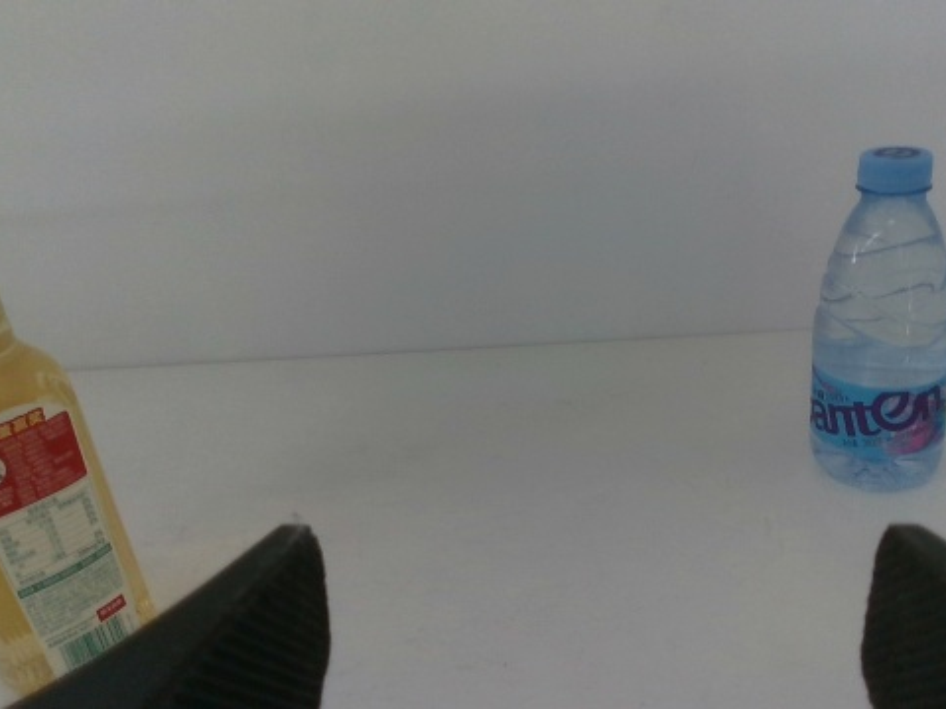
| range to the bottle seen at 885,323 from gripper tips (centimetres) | 33.8 |
